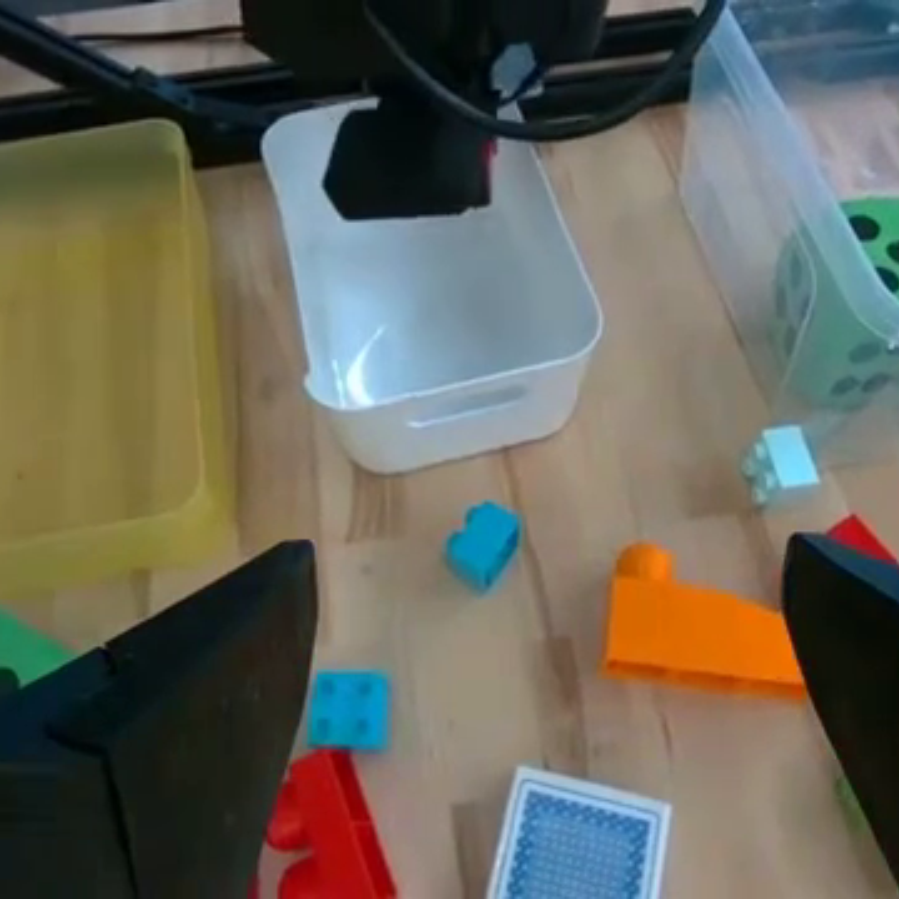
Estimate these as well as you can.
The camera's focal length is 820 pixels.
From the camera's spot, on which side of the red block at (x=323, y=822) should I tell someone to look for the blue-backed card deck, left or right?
right
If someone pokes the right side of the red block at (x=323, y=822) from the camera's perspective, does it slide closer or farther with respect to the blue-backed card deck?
farther
